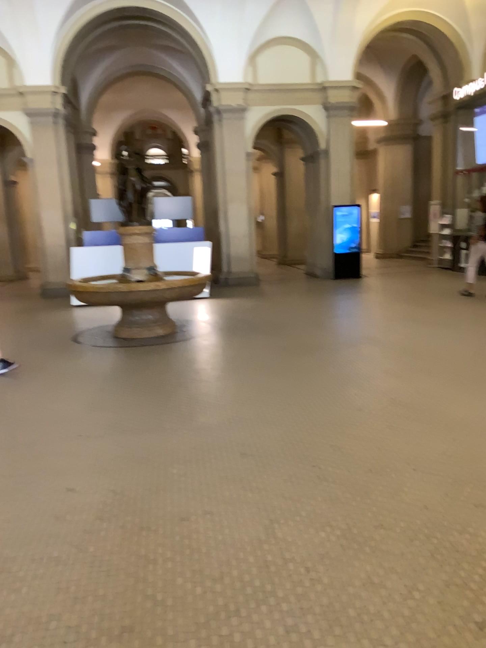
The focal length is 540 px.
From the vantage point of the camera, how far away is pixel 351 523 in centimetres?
257

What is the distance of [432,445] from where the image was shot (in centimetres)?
338

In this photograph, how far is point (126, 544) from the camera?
2.49 metres

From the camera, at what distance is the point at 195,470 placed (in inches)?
126

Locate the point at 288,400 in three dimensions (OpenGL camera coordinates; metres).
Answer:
(0.36, -0.64, -4.39)

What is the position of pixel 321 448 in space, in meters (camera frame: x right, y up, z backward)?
(0.50, -0.81, -3.45)

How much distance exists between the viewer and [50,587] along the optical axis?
7.30 ft

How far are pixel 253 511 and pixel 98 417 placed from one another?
189 centimetres

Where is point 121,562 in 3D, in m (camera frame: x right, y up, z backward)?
(-0.54, -1.05, -2.36)

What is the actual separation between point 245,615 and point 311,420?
6.62ft

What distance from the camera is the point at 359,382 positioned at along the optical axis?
15.5 feet

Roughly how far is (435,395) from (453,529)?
6.32 ft

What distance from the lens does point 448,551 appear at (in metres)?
2.32

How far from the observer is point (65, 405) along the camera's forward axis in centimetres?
451

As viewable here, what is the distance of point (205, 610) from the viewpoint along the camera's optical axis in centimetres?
205

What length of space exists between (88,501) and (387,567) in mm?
1578

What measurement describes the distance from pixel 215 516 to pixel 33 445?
165 centimetres
